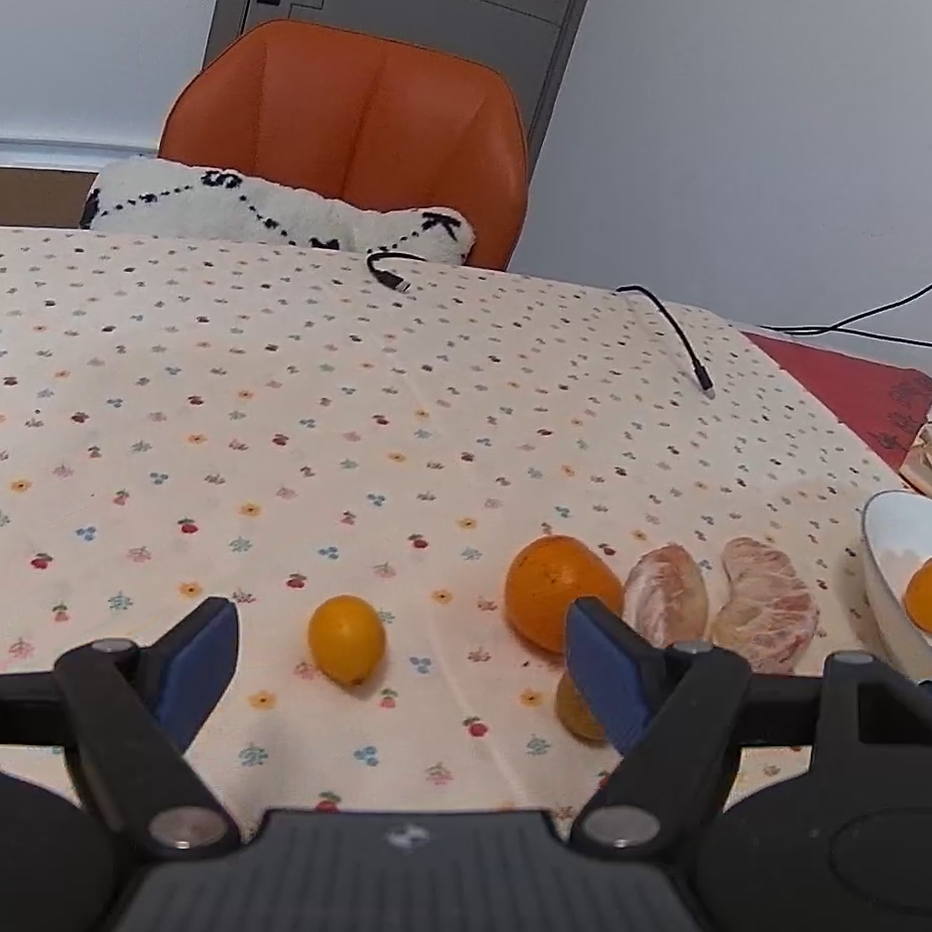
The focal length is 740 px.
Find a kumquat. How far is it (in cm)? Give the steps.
Location: (346, 639)
Endpoints: (335, 596), (358, 686)
Size in the image = sqrt((358 - 335)**2 + (686 - 596)**2) = 93 px
Real size ~ 2.8 cm
Distance = focal length * real size / size in the image = 740 * 2.8 / 93 = 22.3 cm
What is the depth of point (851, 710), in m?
0.075
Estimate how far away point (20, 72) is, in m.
1.319
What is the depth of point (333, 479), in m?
0.308
